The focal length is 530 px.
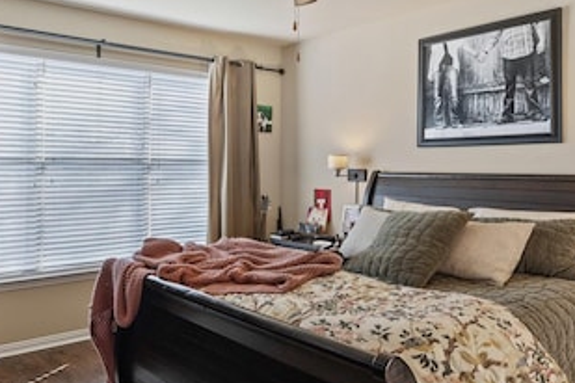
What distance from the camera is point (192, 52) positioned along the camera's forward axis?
4.72 m

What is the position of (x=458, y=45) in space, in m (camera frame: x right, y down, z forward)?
(1.24, -1.06, 3.77)

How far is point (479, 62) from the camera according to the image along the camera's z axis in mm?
3662

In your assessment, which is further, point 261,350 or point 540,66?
point 540,66

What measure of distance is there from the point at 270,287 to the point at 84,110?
263 centimetres

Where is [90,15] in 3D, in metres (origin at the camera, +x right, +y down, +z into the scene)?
(-1.54, -1.38, 4.17)

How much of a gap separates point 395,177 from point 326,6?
1419 mm

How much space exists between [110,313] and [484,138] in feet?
8.73

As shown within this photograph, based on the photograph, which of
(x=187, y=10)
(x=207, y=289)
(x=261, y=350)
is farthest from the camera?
(x=187, y=10)

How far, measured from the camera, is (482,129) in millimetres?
3658

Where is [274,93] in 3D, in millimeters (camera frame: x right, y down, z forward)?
(-125, -993, 5353)

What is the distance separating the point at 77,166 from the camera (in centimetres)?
424

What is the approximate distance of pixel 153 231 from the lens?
467 cm

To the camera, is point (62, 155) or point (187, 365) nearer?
point (187, 365)

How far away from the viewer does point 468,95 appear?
3736 mm

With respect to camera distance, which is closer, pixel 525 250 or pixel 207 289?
pixel 207 289

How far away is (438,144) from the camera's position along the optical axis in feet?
13.0

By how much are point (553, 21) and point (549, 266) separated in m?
1.57

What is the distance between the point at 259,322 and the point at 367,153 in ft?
9.20

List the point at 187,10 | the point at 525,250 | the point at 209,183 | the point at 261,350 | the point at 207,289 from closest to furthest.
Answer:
1. the point at 261,350
2. the point at 207,289
3. the point at 525,250
4. the point at 187,10
5. the point at 209,183

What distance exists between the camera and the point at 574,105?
3.24m

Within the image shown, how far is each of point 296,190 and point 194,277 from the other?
114 inches

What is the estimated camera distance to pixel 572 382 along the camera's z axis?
2248 millimetres
